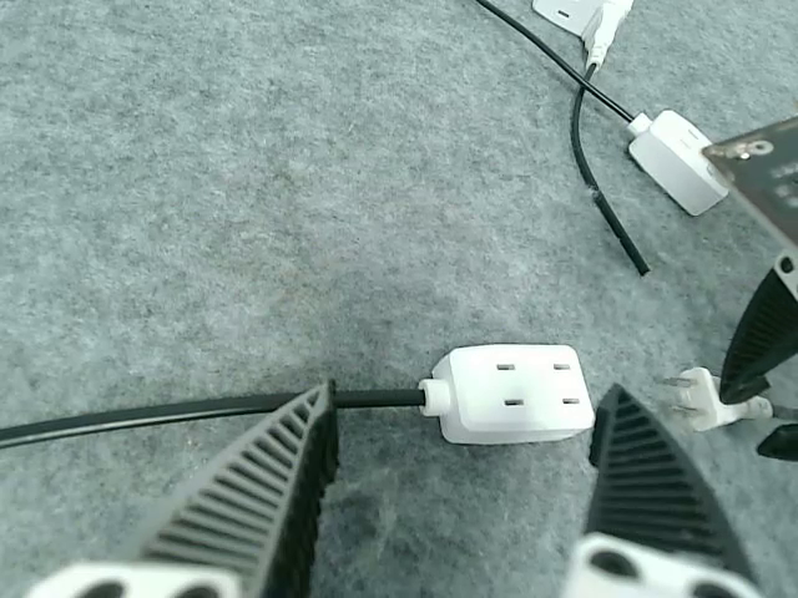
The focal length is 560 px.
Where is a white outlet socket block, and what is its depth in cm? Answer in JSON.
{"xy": [491, 393], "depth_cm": 17.6}
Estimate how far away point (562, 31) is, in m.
0.32
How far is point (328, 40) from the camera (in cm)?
26.0
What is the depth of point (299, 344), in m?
0.18
